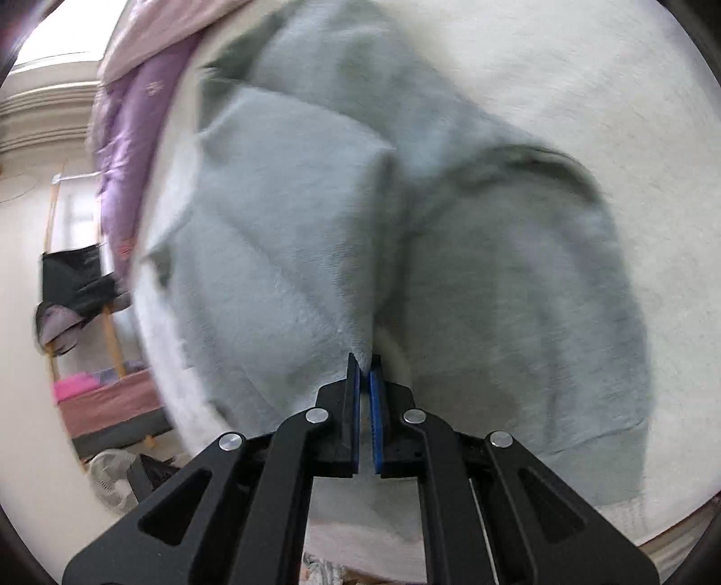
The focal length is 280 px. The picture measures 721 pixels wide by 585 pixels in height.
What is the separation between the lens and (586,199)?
0.299ft

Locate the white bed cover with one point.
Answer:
(586, 90)

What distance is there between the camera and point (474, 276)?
13.4 cm

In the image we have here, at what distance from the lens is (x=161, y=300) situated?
0.48 m

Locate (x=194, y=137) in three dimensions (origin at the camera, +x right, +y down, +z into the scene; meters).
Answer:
(-0.235, -0.222, 0.297)

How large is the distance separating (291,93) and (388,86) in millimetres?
91

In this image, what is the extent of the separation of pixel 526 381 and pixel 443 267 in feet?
0.25

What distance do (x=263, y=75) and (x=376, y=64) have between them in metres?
0.13

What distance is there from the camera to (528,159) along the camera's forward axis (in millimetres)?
104

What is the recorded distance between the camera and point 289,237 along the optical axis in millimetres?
164

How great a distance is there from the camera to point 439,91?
0.12 meters

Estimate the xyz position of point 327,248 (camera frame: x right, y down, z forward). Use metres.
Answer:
(-0.017, -0.023, 0.140)

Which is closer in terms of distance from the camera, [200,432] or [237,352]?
[237,352]

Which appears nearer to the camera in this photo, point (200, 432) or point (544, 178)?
point (544, 178)

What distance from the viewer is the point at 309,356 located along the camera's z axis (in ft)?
0.56

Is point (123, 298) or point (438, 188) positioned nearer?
point (438, 188)

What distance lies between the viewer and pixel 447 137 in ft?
0.41

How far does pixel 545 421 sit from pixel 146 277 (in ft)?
2.60
